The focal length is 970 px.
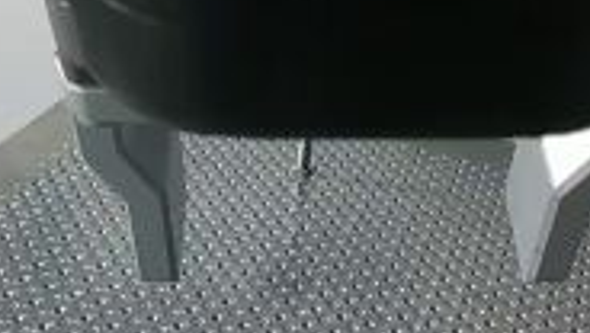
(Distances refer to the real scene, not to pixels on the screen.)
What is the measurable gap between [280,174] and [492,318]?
242mm

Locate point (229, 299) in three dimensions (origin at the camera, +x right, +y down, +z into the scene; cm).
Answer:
(-4.7, 9.5, 69.3)

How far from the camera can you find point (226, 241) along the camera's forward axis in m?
0.755

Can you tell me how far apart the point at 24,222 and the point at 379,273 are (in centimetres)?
27.7

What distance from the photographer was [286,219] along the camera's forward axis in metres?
0.796

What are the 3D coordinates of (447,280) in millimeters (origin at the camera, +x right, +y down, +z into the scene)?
(117, 87, 744)

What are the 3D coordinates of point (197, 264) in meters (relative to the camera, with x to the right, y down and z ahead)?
(-0.073, 0.073, 0.725)

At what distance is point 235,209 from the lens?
797 millimetres

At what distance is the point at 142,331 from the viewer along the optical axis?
0.651m

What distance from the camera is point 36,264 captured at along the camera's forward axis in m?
0.703

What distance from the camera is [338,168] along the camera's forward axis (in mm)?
879

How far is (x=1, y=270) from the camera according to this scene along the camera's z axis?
69.3 cm

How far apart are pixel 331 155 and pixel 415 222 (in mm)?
126

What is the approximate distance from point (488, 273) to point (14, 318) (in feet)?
1.170

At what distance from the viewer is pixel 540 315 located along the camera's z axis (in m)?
0.716

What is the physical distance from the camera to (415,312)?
0.704 meters

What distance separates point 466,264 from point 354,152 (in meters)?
0.189
